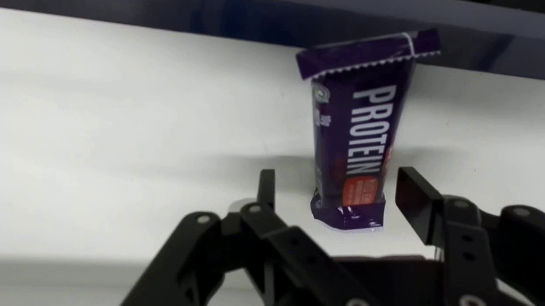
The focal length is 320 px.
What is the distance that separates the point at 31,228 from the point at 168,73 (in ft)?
0.646

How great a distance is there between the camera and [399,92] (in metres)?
0.127

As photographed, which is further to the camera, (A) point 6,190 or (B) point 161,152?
(A) point 6,190

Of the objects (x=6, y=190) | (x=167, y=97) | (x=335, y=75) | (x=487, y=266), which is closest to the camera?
(x=487, y=266)

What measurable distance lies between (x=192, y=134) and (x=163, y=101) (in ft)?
0.078

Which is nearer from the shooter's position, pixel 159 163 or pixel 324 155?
pixel 324 155

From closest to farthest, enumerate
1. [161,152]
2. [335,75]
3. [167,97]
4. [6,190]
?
[335,75]
[167,97]
[161,152]
[6,190]

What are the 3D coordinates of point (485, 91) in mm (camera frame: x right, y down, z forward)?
(100, -29, 149)

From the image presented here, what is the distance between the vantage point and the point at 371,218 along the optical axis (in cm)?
19.5

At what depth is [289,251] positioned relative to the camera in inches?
3.52

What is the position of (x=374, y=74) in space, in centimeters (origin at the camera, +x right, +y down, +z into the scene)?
(3.8, -3.0, 12.0)

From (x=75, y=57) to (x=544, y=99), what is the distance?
212 mm

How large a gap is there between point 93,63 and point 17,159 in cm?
9.2

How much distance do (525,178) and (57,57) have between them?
0.261 m

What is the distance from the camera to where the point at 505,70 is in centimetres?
14.6

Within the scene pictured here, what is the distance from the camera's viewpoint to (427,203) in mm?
132

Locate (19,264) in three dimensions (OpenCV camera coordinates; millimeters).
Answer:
(-232, 103, 300)

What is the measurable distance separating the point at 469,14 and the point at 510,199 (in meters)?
0.127

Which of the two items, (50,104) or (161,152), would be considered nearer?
(50,104)

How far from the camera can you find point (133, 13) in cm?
12.6

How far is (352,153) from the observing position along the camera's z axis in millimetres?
154

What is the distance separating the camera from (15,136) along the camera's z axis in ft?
0.544

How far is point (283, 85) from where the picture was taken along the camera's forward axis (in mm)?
143
